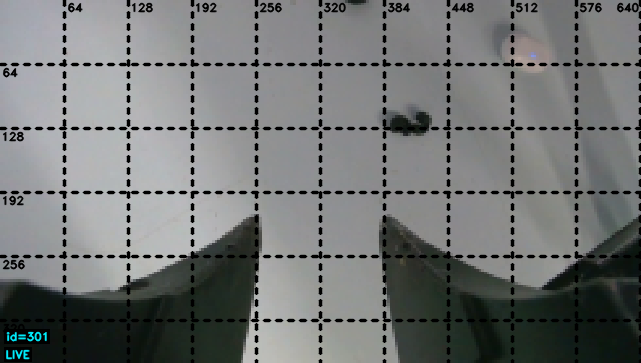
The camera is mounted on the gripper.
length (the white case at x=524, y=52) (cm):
6
